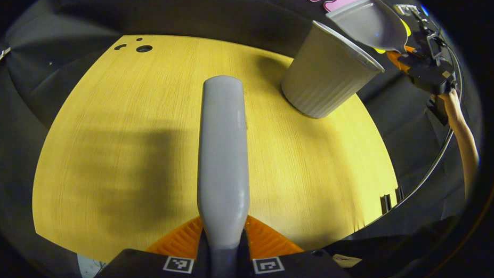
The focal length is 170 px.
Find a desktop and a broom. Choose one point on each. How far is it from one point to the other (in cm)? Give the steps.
Desktop: at (124, 103), depth ≈ 34.8 cm
Broom: at (223, 151), depth ≈ 11.1 cm
Gap across the image ≈ 25.9 cm
Depth gap = 34.8 - 11.1 = 23.7 cm
Total distance = √(gap across the image² + depth gap²) = √(25.9² + 23.7²) = 35.1 cm
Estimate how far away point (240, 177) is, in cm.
10.6
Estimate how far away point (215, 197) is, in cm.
9.9
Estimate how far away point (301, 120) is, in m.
0.450
